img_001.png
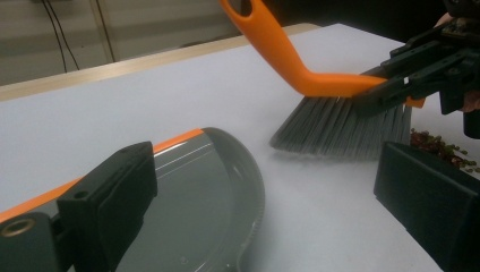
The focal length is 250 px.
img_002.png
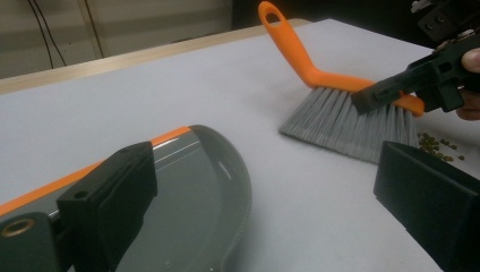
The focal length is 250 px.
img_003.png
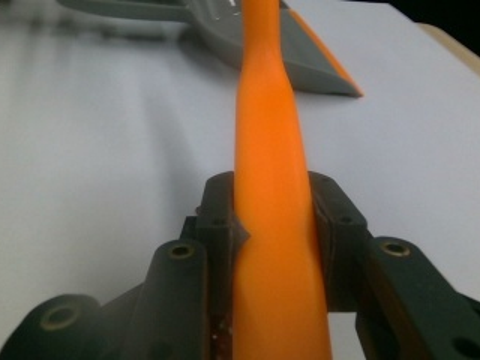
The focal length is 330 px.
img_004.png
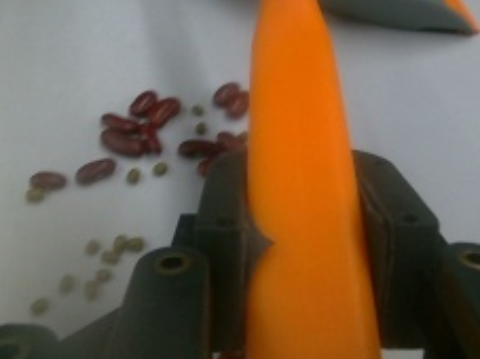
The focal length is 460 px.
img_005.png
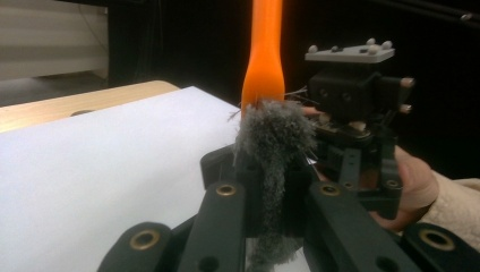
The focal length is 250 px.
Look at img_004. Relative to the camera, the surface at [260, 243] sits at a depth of 7.9 cm.
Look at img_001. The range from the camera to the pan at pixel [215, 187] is 21.2 cm.
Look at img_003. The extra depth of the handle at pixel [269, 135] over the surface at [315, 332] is 2.1 cm.
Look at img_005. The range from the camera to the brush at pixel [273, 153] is 8.2 cm.
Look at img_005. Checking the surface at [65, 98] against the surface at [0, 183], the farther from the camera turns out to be the surface at [65, 98].
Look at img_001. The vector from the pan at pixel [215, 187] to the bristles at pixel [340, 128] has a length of 12.4 cm.
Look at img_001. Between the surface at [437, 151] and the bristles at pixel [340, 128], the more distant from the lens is the surface at [437, 151].
